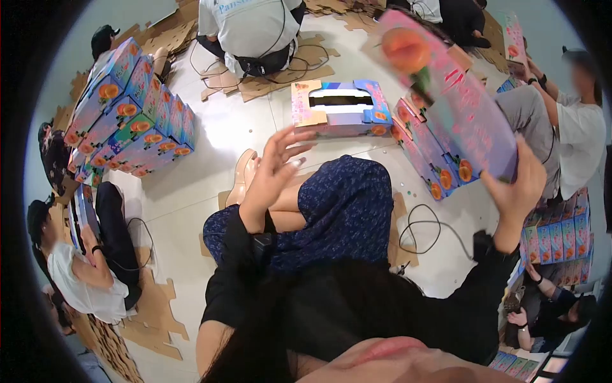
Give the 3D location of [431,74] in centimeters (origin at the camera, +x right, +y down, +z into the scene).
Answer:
(14.7, -15.4, 19.7)

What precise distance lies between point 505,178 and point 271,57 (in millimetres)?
964

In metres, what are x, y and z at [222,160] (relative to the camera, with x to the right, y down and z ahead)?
(-0.432, -0.126, 0.767)

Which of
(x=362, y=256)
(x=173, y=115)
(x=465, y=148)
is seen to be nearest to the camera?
(x=465, y=148)

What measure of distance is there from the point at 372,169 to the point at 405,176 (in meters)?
0.325

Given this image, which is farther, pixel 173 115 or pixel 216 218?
pixel 173 115

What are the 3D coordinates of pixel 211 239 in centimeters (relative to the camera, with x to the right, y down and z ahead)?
(-31.6, 14.3, 48.5)

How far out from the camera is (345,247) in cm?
51.2

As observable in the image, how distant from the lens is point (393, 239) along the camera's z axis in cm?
68.7

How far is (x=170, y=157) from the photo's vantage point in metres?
0.708

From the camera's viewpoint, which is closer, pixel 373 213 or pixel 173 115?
pixel 373 213

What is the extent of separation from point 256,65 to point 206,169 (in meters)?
0.520

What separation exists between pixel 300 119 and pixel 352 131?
0.222 metres

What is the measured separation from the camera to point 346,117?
0.710m

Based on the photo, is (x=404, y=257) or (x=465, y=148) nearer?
(x=465, y=148)

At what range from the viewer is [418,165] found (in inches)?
29.56

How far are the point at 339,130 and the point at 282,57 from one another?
49.2cm

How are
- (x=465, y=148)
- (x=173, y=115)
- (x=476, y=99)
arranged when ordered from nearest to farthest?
1. (x=476, y=99)
2. (x=465, y=148)
3. (x=173, y=115)

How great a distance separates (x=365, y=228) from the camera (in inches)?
20.02

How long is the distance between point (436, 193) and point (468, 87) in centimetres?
63.3

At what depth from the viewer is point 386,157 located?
79.0 cm

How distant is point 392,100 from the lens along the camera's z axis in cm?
85.7

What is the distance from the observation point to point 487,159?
0.711 ft
